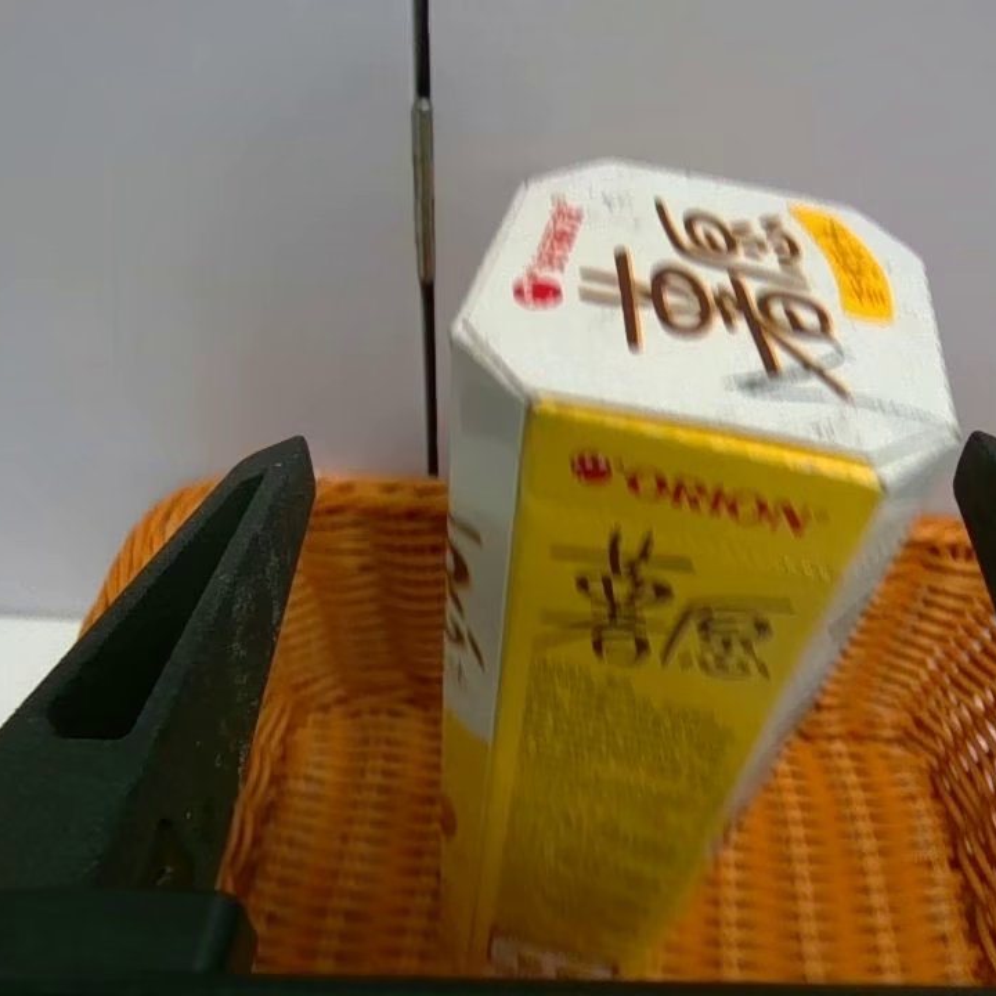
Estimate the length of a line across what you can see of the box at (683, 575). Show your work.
Actual size ≈ 5.9 cm
Endpoints: (448, 559), (874, 589)
Apparent size = √((874 − 448)² + (589 − 559)²) = 427 px
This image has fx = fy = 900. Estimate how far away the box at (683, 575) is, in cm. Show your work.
Distance = focal length × actual size / apparent size = 900 × 5.9 / 427 = 12.4 cm
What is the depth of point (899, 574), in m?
0.288
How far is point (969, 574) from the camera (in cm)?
28.7
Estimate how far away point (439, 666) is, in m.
0.316
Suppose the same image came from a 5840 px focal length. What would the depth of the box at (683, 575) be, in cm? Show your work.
Distance = focal length × actual size / apparent size = 5840 × 5.9 / 427 = 80.7 cm
